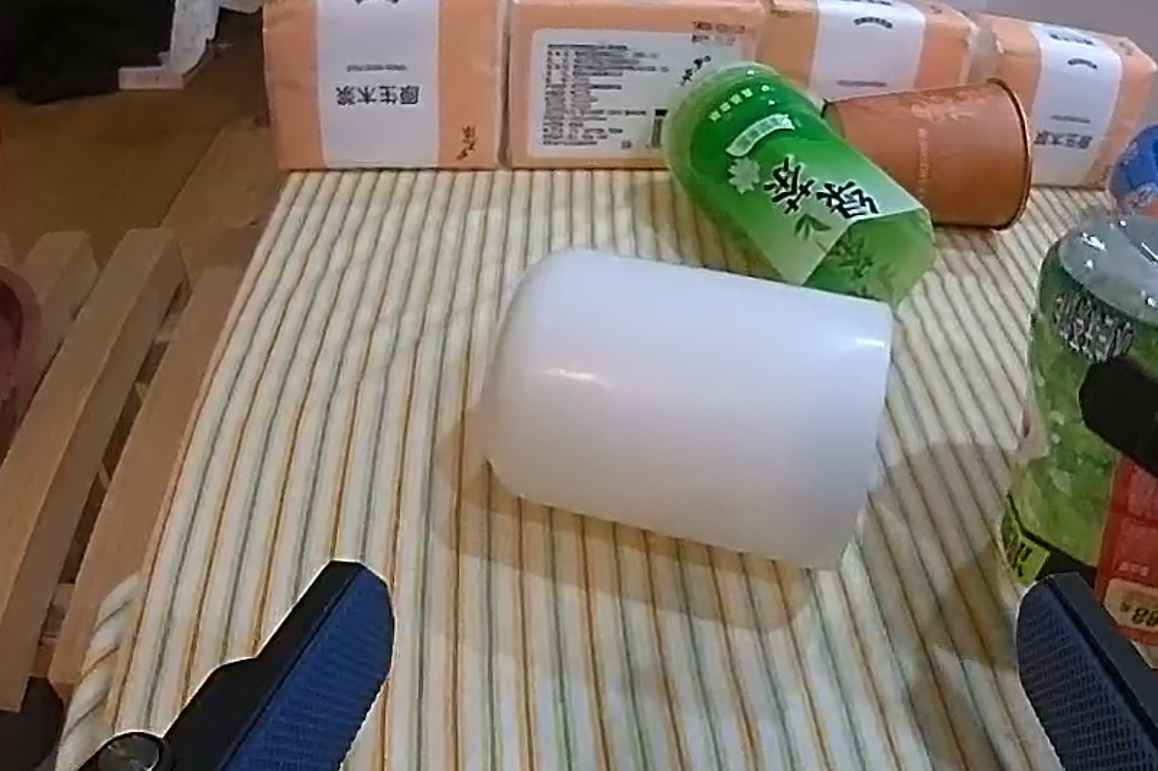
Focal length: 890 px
### Is the green bottle's width under 10cm? Answer in JSON.
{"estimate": true}

### Give me the width of the white cup at 666,399, please. Use centimeters. Answer in JSON.
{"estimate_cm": 9.4}

### Report the point-to-point distance between the white cup at 666,399 and the orange paper cup at 955,145. Use centimeters. Answer in JSON.
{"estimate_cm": 22.6}

### Camera-to-green bottle range (centimeters)? Answer in JSON.
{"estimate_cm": 30.4}

